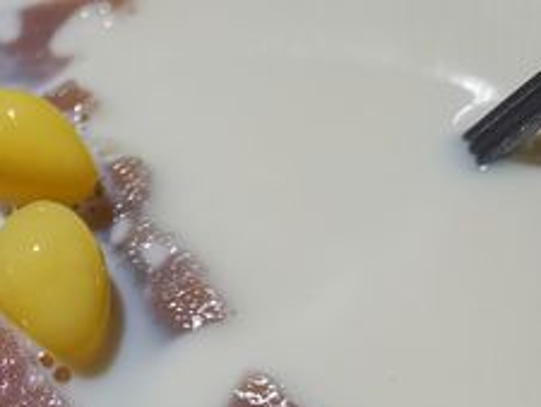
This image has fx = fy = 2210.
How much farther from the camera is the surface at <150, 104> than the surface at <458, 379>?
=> That's about 46 mm.
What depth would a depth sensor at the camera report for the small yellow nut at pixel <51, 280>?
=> I'd estimate 258 mm.
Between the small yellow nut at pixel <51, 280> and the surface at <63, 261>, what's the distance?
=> 3 mm or so.
